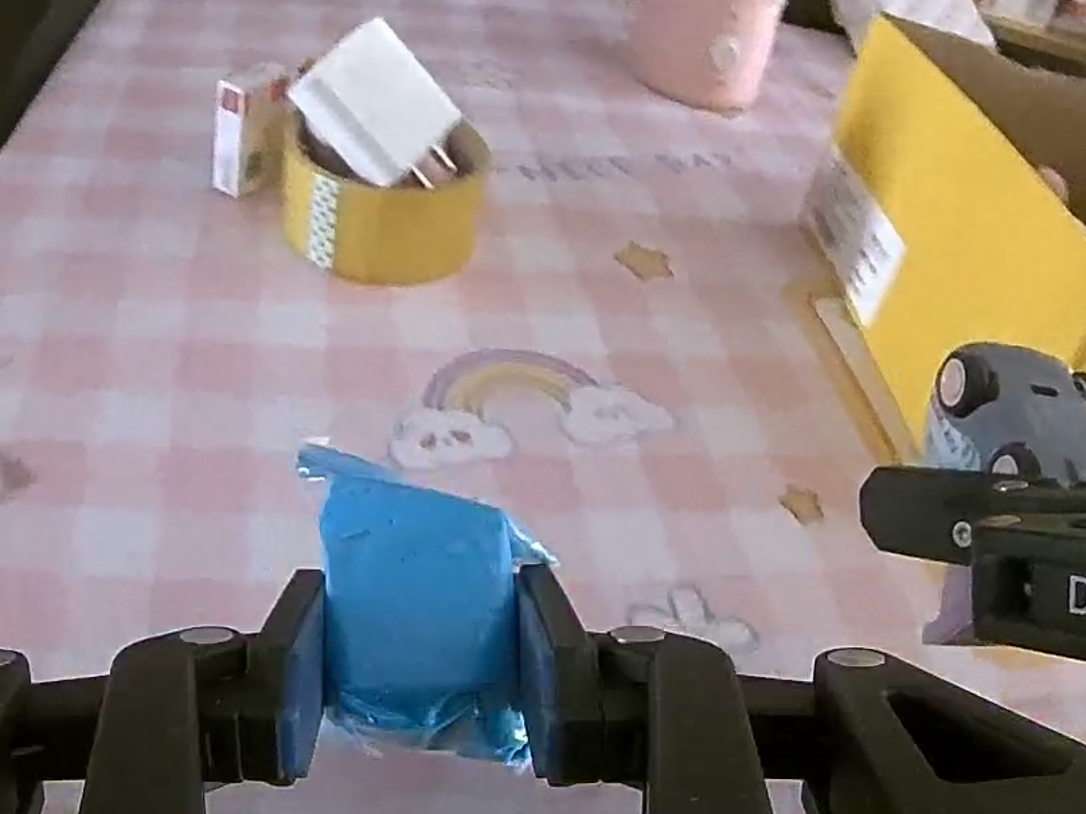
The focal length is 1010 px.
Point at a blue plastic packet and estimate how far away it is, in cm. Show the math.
Pixel: (415, 564)
Endpoints: (394, 741), (427, 489)
Size in pixels = sqrt((427 - 394)^2 + (741 - 489)^2) = 254 px
Physical size ≈ 3.3 cm
Distance = focal length * physical size / size in pixels = 1010 * 3.3 / 254 = 13.1 cm
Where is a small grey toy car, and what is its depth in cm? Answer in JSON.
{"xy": [1014, 414], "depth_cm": 18.4}
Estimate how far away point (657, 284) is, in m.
0.422
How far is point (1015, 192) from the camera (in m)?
0.309
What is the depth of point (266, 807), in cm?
25.6
